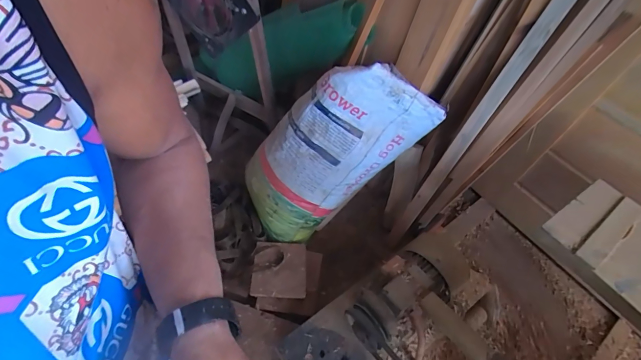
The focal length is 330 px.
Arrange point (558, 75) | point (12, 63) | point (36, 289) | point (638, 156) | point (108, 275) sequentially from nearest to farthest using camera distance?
point (12, 63)
point (36, 289)
point (108, 275)
point (558, 75)
point (638, 156)

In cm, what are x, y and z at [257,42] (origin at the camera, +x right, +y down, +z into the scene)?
(-22.6, -49.2, 118.2)

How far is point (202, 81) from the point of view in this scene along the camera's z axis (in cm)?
165.5

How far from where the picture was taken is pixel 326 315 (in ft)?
3.829

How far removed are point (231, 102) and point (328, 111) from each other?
2.650 feet

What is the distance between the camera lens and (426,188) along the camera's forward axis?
1.298 m

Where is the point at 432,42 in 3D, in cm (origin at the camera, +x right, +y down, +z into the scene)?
(38.7, -47.3, 113.6)

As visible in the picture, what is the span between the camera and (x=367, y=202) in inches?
63.07

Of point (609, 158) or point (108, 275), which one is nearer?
point (108, 275)

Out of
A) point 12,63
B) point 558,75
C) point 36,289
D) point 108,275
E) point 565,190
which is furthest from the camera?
point 565,190

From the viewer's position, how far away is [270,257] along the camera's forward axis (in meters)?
1.300

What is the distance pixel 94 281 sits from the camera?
222mm

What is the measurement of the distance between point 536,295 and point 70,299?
64.33 inches

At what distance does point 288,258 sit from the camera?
4.203ft

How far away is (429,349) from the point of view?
1166 mm

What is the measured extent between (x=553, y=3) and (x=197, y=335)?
109.4cm

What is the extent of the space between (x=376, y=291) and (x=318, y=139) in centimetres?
52.3

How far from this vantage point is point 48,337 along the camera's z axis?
202 millimetres

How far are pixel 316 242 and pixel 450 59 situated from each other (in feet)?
3.114

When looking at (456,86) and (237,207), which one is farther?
(237,207)

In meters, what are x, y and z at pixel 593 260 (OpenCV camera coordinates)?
(0.596, 0.177, 0.719)

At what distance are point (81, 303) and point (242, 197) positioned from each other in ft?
4.281

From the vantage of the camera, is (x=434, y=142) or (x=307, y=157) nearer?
(x=307, y=157)
